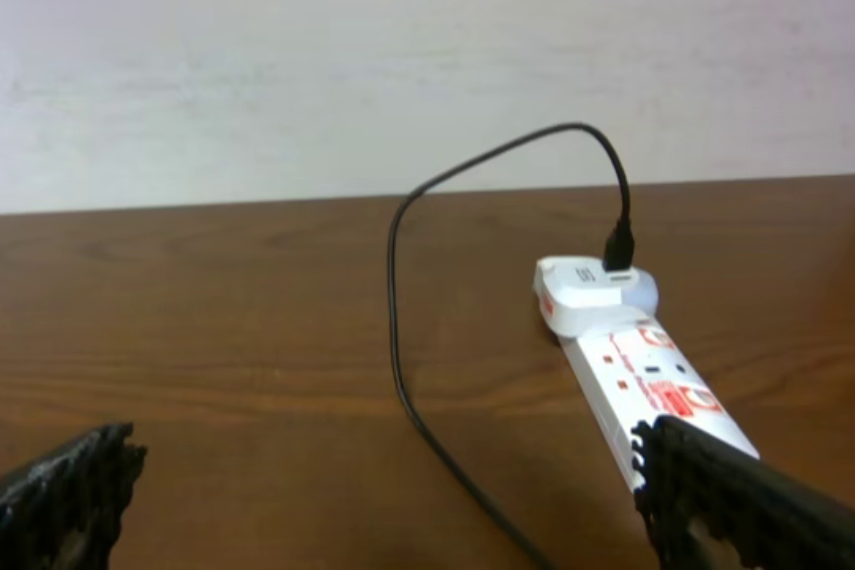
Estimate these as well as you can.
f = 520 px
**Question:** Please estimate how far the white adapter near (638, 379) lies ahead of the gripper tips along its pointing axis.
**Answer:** The fingertips would draw even with the white adapter near (638, 379) after a forward move of 180 millimetres.

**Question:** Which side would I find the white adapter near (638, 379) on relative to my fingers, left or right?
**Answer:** Horizontally, the white adapter near (638, 379) is offset from the gripper to the right.

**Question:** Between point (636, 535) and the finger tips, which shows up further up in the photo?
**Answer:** The finger tips are further up in the photo.

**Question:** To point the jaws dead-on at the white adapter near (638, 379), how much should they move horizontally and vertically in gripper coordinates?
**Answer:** To line the gripper up with the white adapter near (638, 379) in its own frame, it should move 154 millimetres right and 106 millimetres down.

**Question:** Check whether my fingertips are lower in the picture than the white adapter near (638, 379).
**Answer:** Yes.

